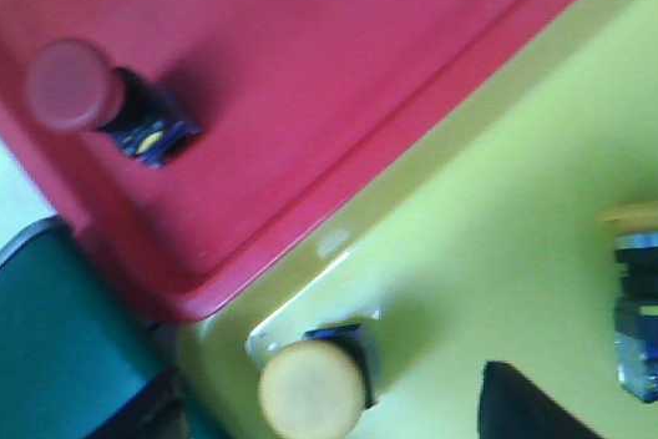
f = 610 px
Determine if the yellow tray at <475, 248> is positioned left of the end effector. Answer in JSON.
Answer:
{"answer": false}
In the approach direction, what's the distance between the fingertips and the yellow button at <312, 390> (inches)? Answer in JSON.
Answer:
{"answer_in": 3.4}
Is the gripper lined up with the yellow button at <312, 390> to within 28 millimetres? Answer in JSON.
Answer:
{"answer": false}
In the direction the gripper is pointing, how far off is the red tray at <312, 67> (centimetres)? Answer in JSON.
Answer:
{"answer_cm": 21.2}
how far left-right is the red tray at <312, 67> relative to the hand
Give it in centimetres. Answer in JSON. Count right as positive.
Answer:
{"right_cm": -1.4}
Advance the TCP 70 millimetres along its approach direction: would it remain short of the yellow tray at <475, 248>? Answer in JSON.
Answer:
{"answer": true}
